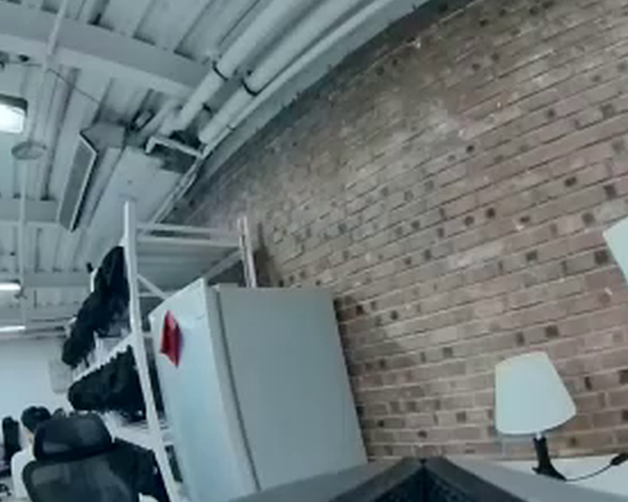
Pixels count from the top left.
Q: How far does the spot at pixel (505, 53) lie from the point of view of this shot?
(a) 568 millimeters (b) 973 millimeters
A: b
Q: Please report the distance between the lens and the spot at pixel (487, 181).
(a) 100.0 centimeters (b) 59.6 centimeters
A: a
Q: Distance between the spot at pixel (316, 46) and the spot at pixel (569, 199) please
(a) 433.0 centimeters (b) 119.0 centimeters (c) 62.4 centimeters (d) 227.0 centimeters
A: b
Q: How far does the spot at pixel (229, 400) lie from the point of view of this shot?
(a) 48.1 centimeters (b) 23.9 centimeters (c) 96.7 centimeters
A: c
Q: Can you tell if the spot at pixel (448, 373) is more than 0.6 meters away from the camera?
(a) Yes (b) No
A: a
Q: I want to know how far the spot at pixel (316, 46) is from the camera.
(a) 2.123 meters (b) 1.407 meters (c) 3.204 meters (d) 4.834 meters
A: b
